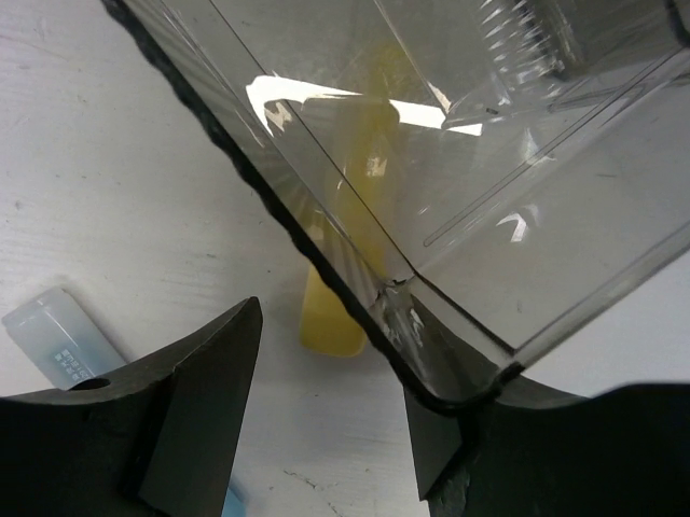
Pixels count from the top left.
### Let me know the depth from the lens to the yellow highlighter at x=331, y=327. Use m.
0.144

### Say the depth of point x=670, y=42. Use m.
0.144

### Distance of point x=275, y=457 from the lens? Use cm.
17.3

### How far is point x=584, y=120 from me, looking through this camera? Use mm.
149

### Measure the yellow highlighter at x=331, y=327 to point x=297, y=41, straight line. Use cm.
9.5

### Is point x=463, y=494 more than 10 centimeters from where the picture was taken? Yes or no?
No

